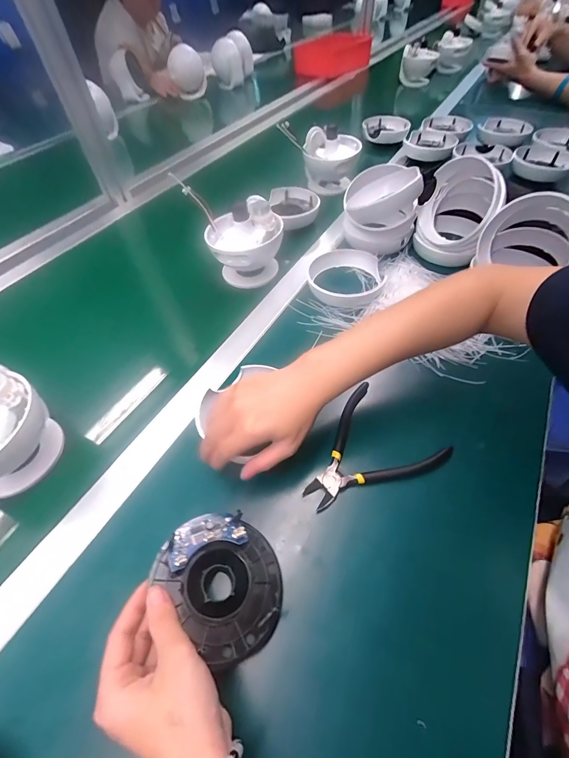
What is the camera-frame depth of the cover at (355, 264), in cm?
50.3
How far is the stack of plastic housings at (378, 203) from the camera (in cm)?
54.1
